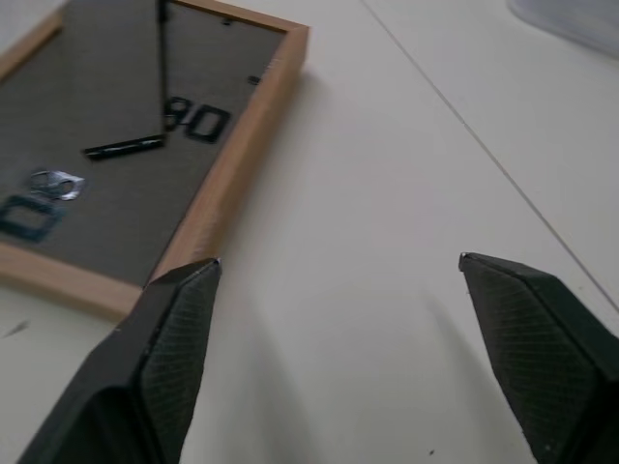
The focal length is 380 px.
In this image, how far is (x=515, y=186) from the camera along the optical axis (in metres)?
0.190

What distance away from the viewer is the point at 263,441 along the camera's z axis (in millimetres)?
117

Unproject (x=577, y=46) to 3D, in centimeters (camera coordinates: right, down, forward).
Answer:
(19.5, -13.2, 27.0)

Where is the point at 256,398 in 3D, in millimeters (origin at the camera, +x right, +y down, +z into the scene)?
(-16, 54, 124)

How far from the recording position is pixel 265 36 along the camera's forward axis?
198 millimetres

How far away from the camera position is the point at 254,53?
7.49 inches

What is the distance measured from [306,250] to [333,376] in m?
0.050

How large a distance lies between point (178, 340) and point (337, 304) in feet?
0.270

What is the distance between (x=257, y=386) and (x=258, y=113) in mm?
111

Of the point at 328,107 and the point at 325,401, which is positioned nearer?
the point at 325,401

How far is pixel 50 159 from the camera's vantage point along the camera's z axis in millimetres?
144

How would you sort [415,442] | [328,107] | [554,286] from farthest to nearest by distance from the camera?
[328,107]
[415,442]
[554,286]

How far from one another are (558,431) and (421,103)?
0.188 metres

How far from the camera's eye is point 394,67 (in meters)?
0.232

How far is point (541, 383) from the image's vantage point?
0.225ft

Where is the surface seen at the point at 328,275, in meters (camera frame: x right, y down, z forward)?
(0.009, 0.018, 0.151)

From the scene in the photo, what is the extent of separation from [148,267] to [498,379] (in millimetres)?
106

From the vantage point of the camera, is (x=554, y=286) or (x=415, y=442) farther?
(x=415, y=442)

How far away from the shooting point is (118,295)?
119mm

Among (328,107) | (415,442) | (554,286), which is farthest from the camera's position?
(328,107)

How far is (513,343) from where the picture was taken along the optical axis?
0.254 ft
